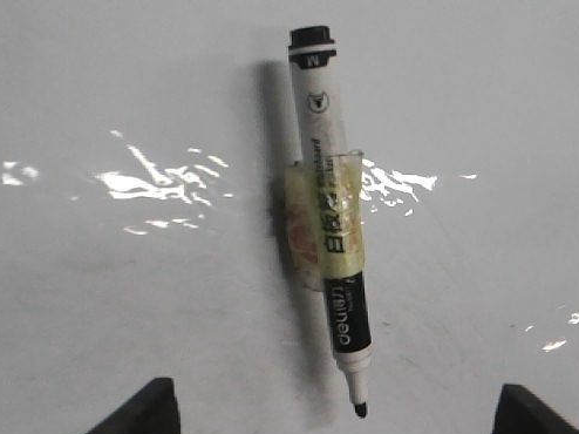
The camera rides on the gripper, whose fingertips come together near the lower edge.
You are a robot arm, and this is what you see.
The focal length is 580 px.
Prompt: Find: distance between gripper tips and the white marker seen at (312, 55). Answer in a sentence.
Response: Distance from the claw tips to the white marker is estimated at 0.107 m.

